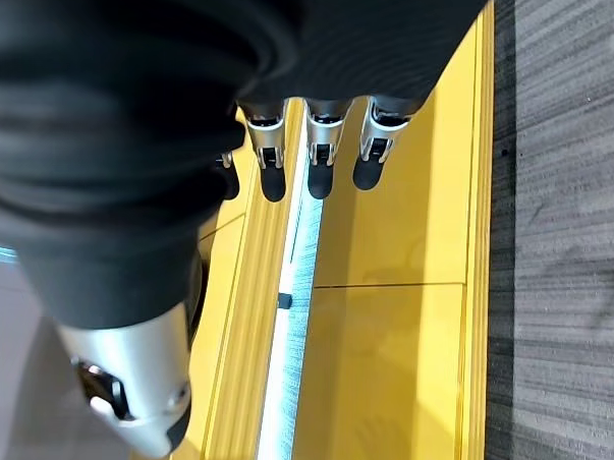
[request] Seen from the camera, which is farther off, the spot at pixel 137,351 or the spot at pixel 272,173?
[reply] spot at pixel 272,173
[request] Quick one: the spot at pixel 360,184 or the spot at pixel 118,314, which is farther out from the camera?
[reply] spot at pixel 360,184
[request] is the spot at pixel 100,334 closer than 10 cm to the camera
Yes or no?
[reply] yes
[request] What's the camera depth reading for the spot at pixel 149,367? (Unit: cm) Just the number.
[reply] 6.8
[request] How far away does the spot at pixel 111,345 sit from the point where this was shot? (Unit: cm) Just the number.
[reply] 6.3
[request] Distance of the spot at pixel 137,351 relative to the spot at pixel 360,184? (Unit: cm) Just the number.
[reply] 13.1
